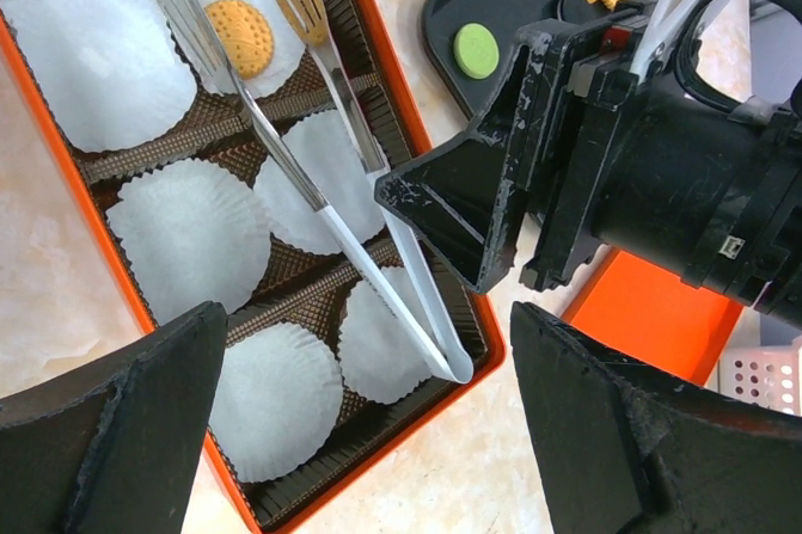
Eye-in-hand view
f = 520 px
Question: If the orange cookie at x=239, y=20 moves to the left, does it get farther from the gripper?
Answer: Yes.

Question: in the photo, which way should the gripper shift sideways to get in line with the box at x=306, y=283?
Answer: left

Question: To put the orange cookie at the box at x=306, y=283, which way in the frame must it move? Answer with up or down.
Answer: down

